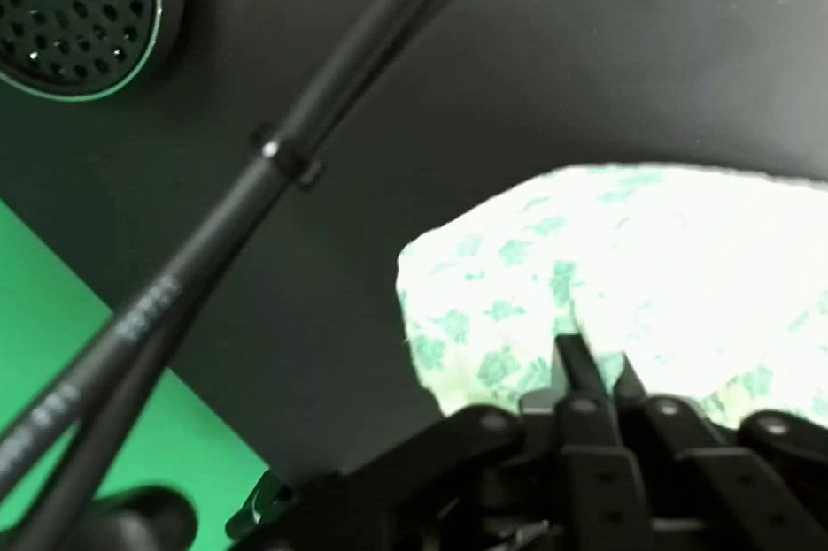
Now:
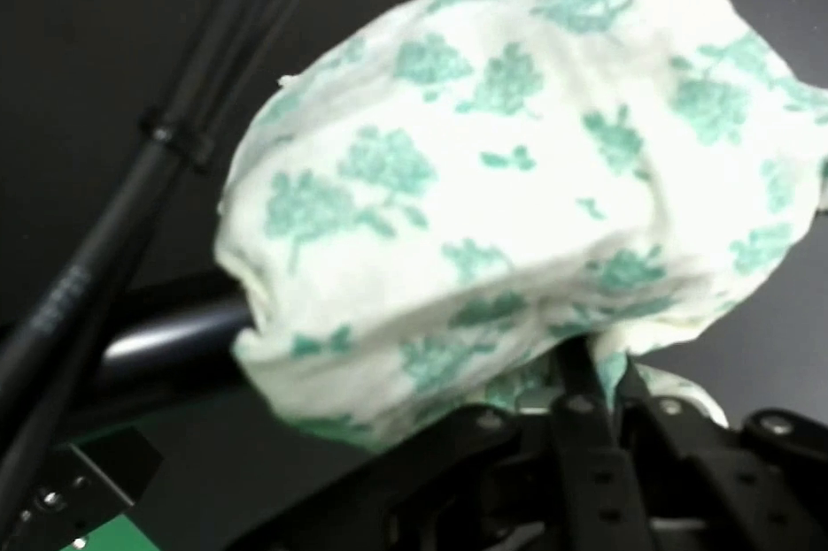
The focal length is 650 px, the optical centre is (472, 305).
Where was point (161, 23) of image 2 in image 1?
[392, 201]
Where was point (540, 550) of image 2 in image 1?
on the gripper
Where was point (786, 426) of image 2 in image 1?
on the gripper
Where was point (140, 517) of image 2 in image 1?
out of view
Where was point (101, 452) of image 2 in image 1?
hidden
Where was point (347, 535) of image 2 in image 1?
on the gripper
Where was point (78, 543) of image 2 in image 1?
out of view
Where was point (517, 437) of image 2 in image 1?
on the gripper
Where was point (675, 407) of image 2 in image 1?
on the gripper
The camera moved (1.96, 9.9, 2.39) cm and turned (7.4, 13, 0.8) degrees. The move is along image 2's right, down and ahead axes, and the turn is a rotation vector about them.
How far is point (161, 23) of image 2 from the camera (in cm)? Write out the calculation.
In image 1: (392, 201)
Lens distortion: small
With the camera's turn undone = (392, 201) rotated by (-7.4, -13, -0.8) degrees = (236, 285)
Disparity in y = 285 - 23 = 262 px
Pixels from centre = 285 - 305 = -20 px
Depth = (focal length * move down - pixels from centre * move ahead) / disparity = (650 * 9.9 - (-20) * 2.39) / 262 = (6435 - (-47.8)) / 262 = 6482.8 / 262 = 24.7 cm
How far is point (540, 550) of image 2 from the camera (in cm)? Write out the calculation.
In image 1: it moves with the camera, so can't triangulate
Depth by eye ~ 9.2 cm
